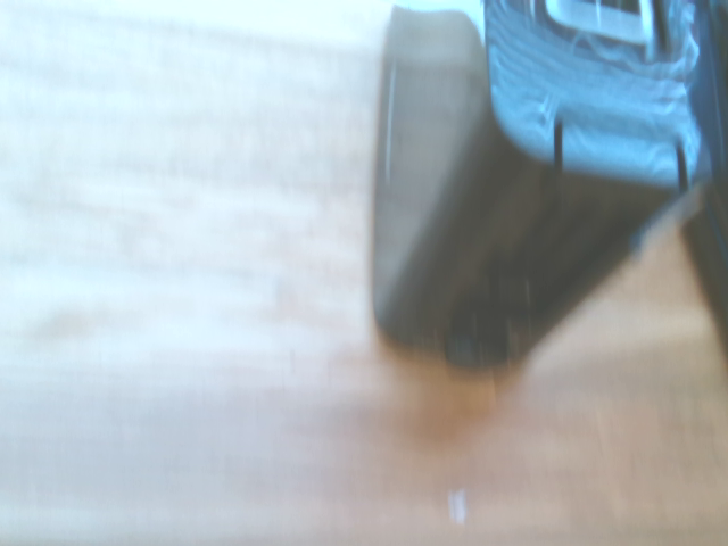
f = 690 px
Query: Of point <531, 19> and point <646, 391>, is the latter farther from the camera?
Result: yes
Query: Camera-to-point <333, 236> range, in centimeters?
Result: 33 centimeters
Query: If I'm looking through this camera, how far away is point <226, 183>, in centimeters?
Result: 33 centimeters
